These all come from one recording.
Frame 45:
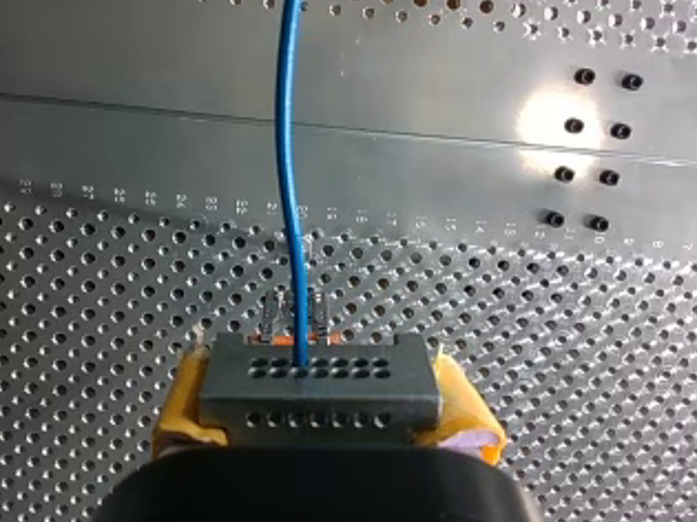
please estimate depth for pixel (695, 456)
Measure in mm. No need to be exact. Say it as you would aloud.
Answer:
five hundred twelve millimetres
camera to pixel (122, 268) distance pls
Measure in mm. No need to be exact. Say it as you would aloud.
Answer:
four hundred forty-two millimetres
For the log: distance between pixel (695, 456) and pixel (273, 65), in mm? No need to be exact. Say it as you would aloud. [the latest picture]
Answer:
four hundred eighteen millimetres
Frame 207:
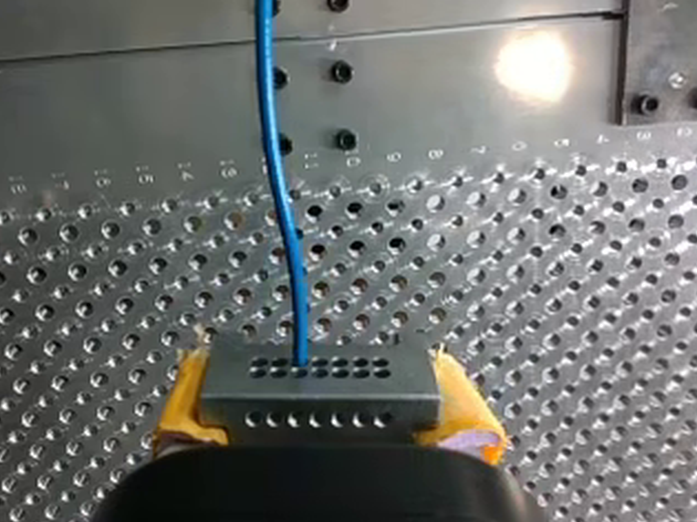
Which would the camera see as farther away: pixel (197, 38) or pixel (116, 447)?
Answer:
pixel (116, 447)
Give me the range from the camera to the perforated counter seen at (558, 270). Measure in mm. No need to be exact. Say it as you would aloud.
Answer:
three hundred fifty-two millimetres
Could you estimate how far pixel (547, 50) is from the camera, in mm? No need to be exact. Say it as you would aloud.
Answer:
three hundred sixteen millimetres
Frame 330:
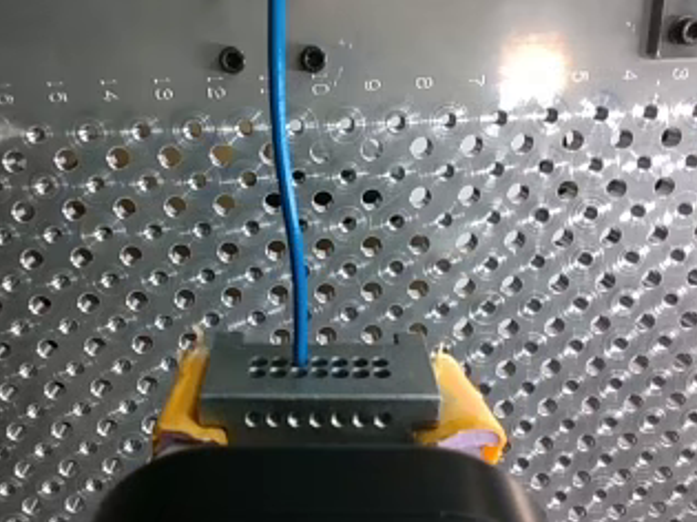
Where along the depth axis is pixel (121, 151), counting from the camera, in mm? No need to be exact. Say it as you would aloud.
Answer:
two hundred fifty-eight millimetres
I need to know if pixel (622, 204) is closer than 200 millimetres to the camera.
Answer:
no
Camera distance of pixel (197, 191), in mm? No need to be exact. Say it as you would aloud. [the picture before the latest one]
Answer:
three hundred twenty millimetres
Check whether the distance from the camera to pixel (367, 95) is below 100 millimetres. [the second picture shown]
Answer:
no
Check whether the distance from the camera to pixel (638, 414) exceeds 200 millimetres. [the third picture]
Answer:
yes
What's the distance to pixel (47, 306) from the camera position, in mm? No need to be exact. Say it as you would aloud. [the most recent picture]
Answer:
two hundred seventy-seven millimetres
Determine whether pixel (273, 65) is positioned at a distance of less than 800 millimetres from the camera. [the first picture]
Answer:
yes
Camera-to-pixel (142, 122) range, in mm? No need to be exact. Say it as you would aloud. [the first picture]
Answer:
four hundred seventeen millimetres
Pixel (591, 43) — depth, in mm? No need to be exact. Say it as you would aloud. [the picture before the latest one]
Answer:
three hundred seventeen millimetres
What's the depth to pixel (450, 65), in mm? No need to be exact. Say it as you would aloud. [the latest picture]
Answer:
two hundred sixty millimetres
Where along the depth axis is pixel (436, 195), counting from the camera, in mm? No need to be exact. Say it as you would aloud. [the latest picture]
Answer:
two hundred seventy-six millimetres
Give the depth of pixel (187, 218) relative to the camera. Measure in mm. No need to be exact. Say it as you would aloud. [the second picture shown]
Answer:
three hundred twenty-three millimetres
